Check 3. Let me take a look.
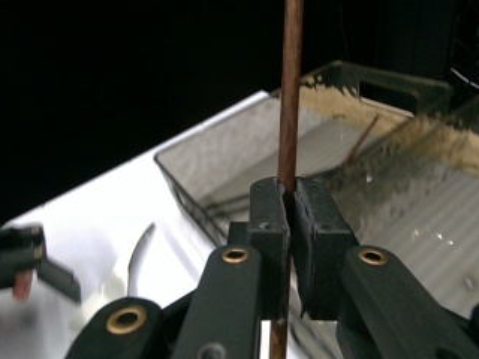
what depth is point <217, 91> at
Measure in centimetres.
95.1 centimetres.
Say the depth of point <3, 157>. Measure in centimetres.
73.1 centimetres.
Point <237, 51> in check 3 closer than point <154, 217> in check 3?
No.
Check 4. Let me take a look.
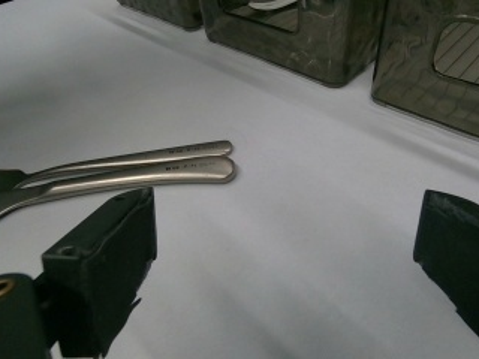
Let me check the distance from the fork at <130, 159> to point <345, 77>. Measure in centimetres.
15.3 centimetres.
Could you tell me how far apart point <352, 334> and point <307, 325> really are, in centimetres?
1.7 centimetres.
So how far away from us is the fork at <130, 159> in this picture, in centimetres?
20.3 centimetres.
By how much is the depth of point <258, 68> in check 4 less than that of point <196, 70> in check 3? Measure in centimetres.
64.1 centimetres.
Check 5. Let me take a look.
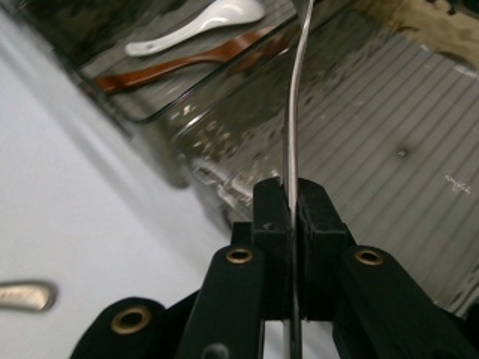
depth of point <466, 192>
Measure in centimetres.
20.8 centimetres.
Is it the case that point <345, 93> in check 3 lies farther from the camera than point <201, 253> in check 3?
Yes.
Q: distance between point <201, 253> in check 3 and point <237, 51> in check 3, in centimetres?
75.6 centimetres.
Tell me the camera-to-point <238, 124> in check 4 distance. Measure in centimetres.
21.5 centimetres.
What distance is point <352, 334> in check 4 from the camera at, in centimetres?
12.1 centimetres.
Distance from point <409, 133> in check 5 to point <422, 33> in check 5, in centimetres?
11.0 centimetres.
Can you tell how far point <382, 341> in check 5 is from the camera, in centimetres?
5.0 centimetres.
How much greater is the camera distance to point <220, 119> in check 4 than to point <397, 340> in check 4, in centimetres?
10.4 centimetres.
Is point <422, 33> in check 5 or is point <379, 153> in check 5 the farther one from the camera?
Point <422, 33> in check 5.
